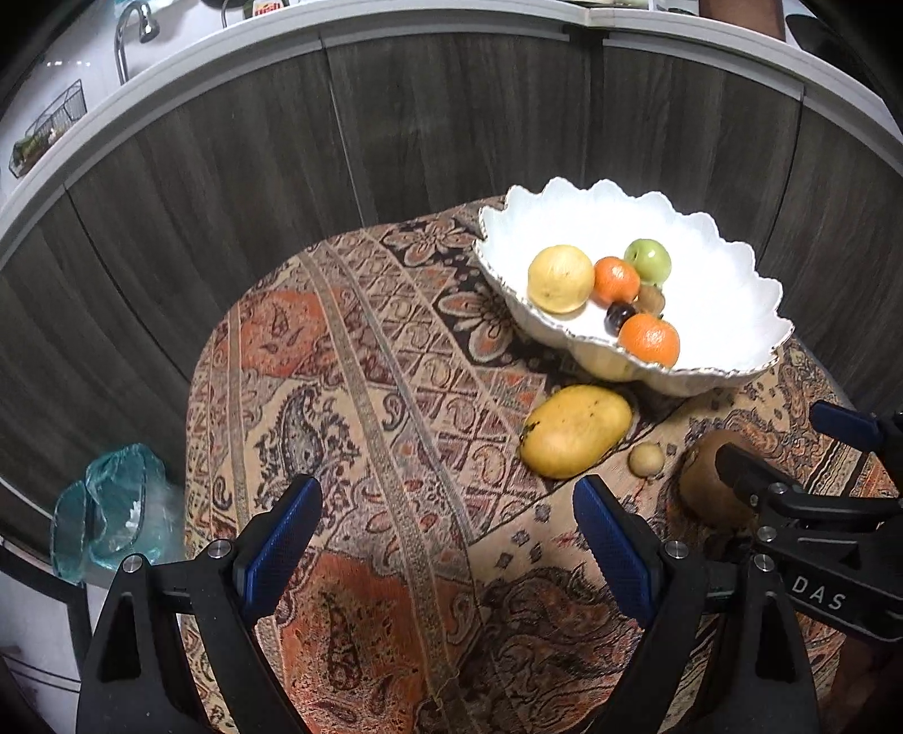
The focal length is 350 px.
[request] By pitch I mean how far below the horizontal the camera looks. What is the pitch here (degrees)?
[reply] 49°
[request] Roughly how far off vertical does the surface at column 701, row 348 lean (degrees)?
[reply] 79°
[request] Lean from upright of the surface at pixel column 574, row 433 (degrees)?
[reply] 75°
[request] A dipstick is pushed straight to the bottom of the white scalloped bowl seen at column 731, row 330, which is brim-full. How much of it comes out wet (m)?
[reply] 0.061 m
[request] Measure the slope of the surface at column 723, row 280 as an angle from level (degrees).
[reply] 51°
